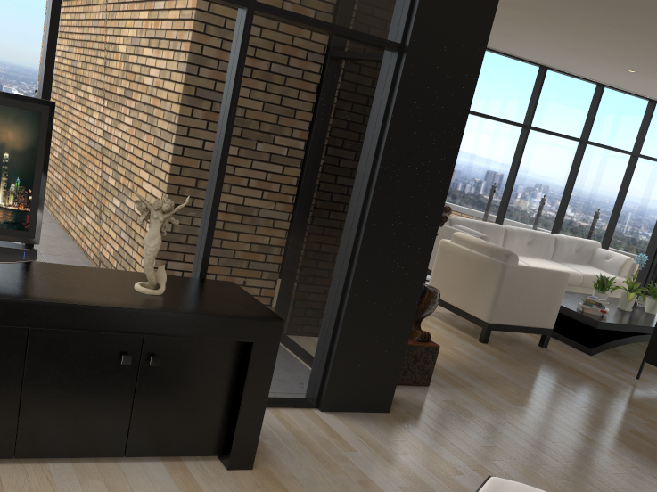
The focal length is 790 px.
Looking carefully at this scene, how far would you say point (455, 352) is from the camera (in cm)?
660

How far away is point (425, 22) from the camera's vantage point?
13.9 ft

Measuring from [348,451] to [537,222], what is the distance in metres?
7.04

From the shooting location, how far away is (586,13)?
6.19m

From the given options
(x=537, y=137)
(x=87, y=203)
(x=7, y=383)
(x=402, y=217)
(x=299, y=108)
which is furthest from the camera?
(x=537, y=137)

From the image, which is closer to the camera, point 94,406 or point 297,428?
point 94,406

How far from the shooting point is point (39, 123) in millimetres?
3085

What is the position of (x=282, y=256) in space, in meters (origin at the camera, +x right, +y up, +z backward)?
(-0.25, -0.06, -4.27)

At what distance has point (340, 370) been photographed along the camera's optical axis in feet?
14.8

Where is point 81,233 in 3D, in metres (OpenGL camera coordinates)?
(-1.17, 0.06, -3.74)

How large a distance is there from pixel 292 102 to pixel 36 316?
5.82 ft

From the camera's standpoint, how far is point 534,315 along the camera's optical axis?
735cm

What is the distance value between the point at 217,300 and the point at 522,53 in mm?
6605

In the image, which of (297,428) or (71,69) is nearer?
(71,69)

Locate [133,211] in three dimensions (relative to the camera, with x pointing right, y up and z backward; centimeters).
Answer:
(-94, 16, -383)

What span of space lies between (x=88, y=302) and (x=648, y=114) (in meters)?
9.54

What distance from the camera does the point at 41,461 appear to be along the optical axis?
3.20 metres

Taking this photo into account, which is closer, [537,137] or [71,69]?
[71,69]

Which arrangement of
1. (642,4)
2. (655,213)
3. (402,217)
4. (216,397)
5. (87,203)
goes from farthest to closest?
(655,213) → (642,4) → (402,217) → (87,203) → (216,397)

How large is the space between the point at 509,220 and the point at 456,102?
6009 mm

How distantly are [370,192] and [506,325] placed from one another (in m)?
3.36

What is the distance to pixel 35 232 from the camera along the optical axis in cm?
316

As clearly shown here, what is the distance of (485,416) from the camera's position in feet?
16.7
